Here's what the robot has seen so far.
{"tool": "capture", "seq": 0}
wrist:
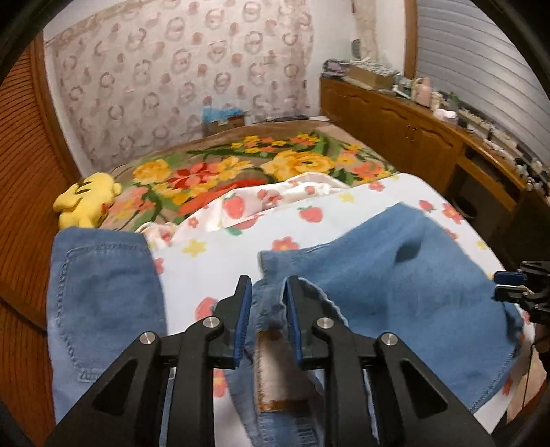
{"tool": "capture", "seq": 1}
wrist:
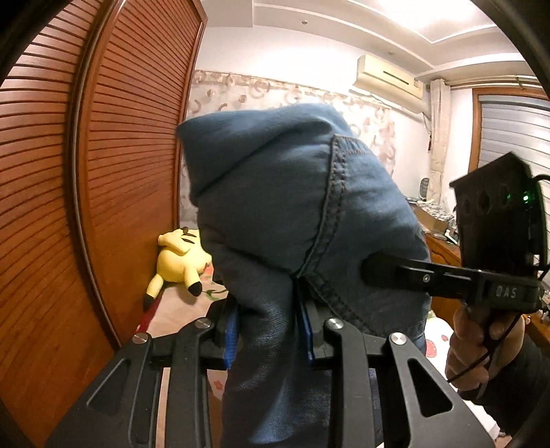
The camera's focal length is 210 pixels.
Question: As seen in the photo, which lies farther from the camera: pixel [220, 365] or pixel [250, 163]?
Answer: Comparing pixel [220, 365] with pixel [250, 163], the object at greater depth is pixel [250, 163].

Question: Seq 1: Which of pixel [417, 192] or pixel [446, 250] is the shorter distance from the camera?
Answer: The nearer to the camera, of pixel [417, 192] and pixel [446, 250], is pixel [446, 250].

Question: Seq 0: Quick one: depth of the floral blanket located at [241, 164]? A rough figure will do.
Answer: By my estimate, the floral blanket located at [241, 164] is 872 millimeters from the camera.

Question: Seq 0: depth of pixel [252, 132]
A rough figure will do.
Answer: The camera is separated from pixel [252, 132] by 1123 millimeters.

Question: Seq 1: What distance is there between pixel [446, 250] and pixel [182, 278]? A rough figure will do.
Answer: distance from pixel [446, 250] to pixel [182, 278] is roughly 1797 millimeters

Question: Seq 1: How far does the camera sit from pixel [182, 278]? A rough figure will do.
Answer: The distance between the camera and pixel [182, 278] comes out to 814 millimeters.

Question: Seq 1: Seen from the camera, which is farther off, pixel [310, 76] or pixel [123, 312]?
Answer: Of pixel [310, 76] and pixel [123, 312], the one farther from the camera is pixel [310, 76].

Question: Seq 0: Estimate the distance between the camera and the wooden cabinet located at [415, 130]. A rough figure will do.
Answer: The distance between the camera and the wooden cabinet located at [415, 130] comes out to 986 millimeters.

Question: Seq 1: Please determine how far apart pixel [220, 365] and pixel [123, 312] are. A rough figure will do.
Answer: Pixel [220, 365] and pixel [123, 312] are 734 millimeters apart.

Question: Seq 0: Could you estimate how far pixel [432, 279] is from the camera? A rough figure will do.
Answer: Pixel [432, 279] sits 148 millimeters from the camera.

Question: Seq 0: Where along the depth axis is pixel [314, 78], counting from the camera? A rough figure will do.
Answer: From where the picture was taken, pixel [314, 78] is about 1575 millimeters away.

